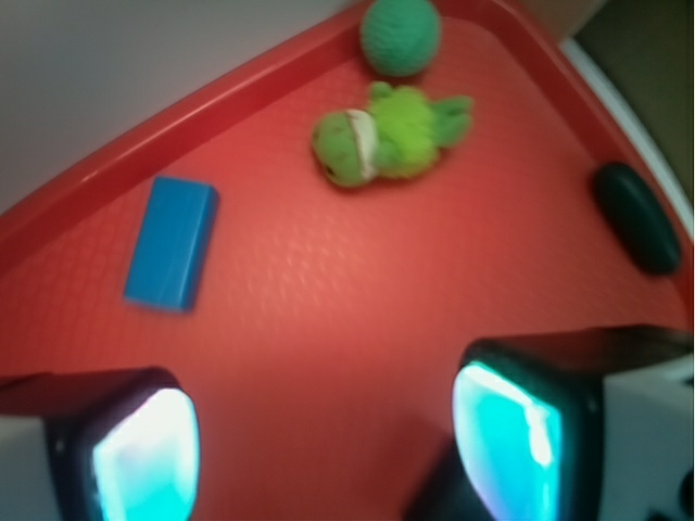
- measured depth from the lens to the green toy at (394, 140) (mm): 157
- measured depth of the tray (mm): 177
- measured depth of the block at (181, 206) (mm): 163
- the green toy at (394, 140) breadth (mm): 44
